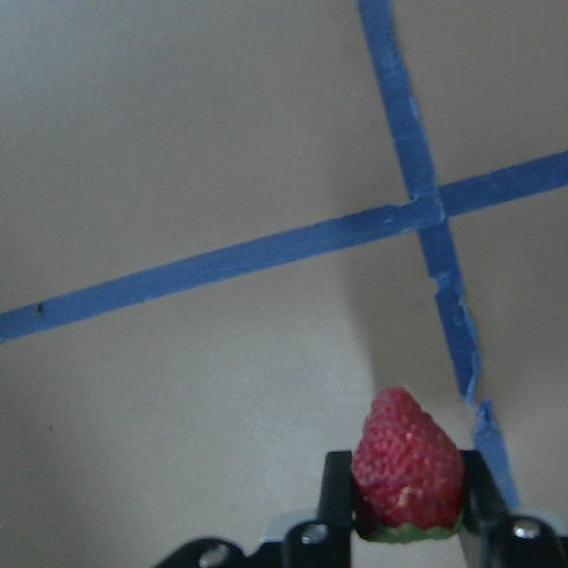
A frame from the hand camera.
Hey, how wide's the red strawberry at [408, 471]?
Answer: I'd estimate 0.029 metres.
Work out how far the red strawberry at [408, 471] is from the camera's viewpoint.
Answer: Estimated at 0.136 metres.
